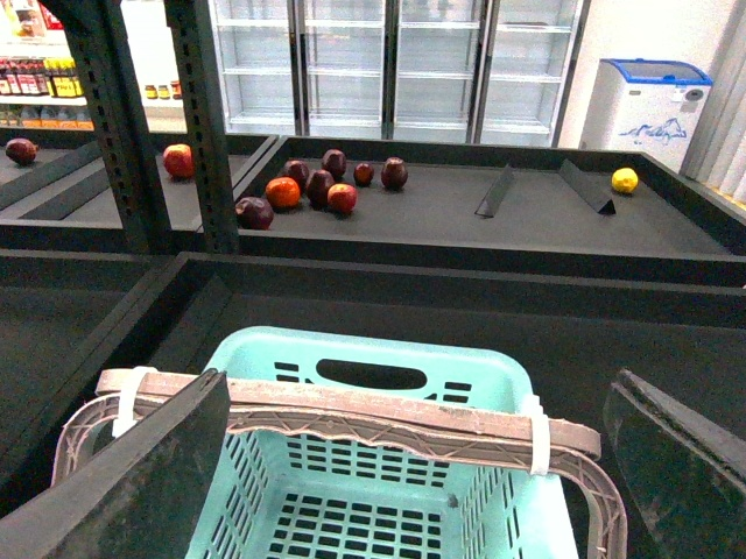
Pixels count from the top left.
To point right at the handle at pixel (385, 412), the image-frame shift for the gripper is down.
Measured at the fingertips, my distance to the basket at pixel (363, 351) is 34.7 centimetres.
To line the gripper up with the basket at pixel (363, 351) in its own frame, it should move 1.8 centimetres to the left and 20.8 centimetres down.
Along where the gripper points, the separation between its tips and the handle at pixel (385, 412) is 8.9 centimetres.
